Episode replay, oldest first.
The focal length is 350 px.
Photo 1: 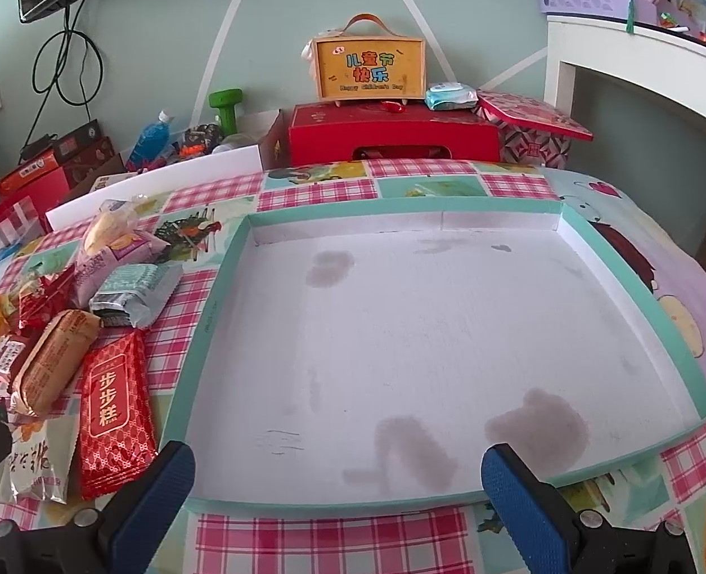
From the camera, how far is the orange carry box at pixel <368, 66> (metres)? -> 0.557
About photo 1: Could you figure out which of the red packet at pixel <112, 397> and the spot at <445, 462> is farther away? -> red packet at pixel <112, 397>
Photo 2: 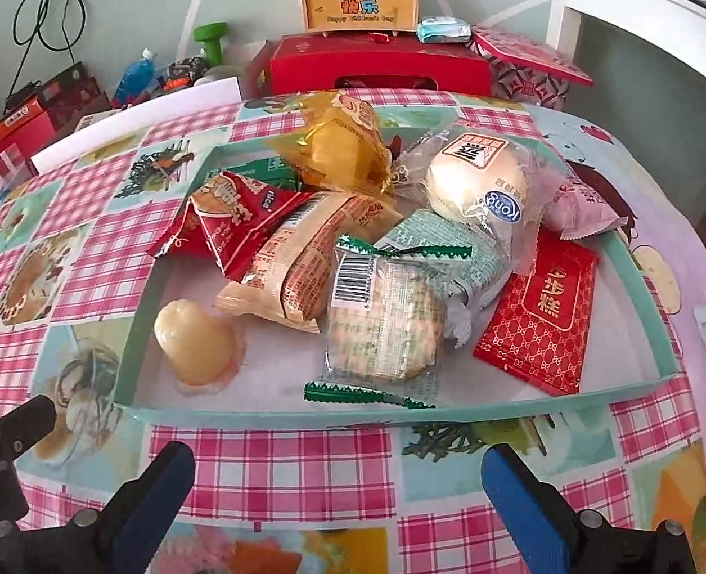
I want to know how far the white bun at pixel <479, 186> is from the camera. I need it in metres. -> 0.161
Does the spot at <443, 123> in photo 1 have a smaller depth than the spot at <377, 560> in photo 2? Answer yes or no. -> no
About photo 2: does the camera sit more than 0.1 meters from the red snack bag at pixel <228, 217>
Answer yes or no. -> yes
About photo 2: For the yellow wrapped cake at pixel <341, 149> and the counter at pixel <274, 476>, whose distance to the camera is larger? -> yellow wrapped cake
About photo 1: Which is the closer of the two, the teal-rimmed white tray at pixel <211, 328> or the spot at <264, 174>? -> teal-rimmed white tray at pixel <211, 328>
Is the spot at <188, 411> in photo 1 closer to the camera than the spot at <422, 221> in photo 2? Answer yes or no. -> yes
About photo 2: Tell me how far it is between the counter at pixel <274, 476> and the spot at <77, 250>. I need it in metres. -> 0.273
